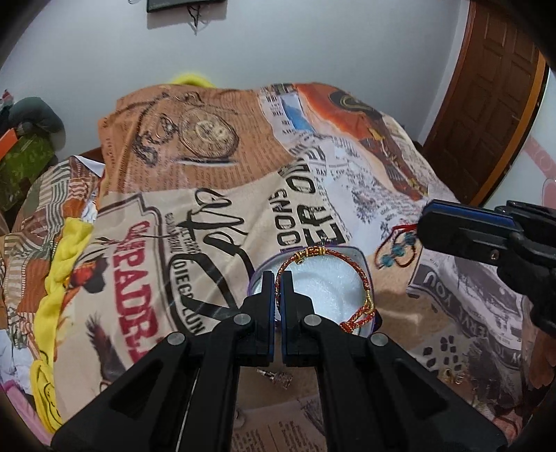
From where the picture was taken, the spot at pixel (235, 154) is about 15.8 in away.
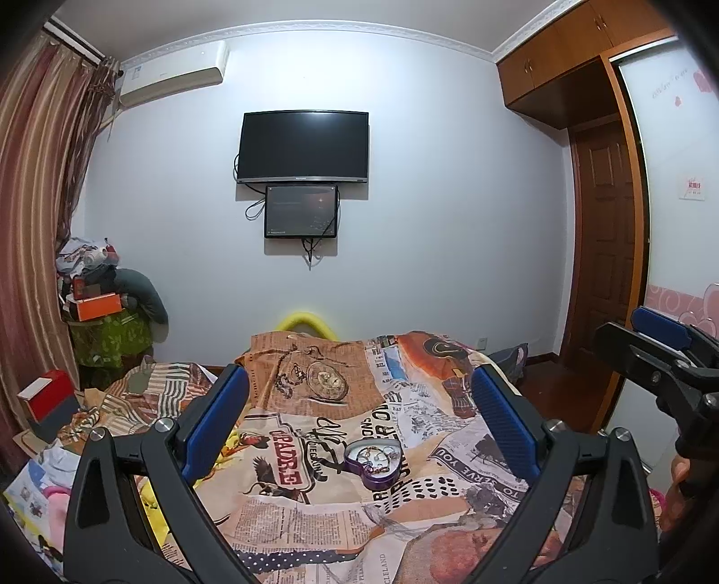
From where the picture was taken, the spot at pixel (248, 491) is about 12.6 in away.
